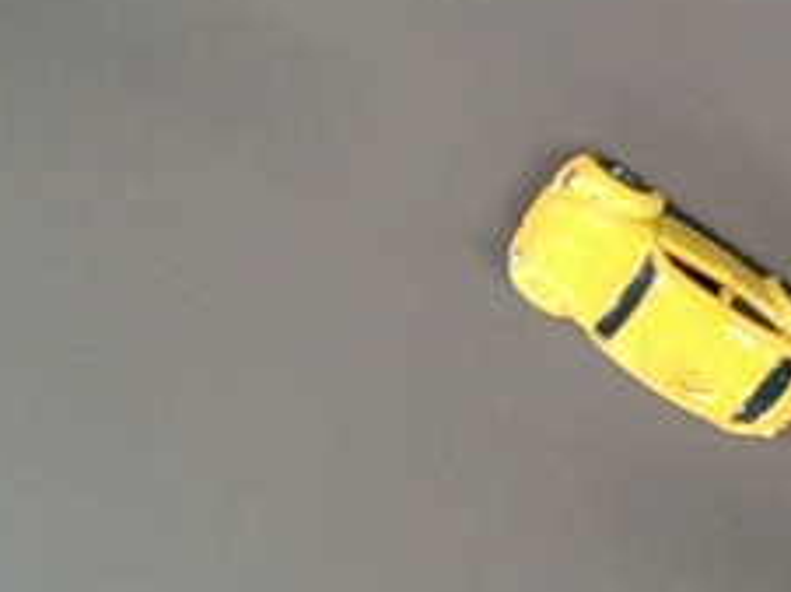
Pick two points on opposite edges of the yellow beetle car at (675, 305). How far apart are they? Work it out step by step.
Physical size ~ 4.8 cm
Edges: (631, 370), (721, 240)
Size in the image = sqrt((721 - 631)**2 + (370 - 240)**2) = 158 px
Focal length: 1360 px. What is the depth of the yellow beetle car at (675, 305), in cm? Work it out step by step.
Depth = focal length * physical size / size in the image = 1360 * 4.8 / 158 = 41.3 cm
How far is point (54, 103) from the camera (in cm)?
42.8
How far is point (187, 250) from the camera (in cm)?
43.9
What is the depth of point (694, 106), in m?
0.402
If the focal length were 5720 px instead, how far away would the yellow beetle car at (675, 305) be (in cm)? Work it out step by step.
Depth = focal length * physical size / size in the image = 5720 * 4.8 / 158 = 173.8 cm
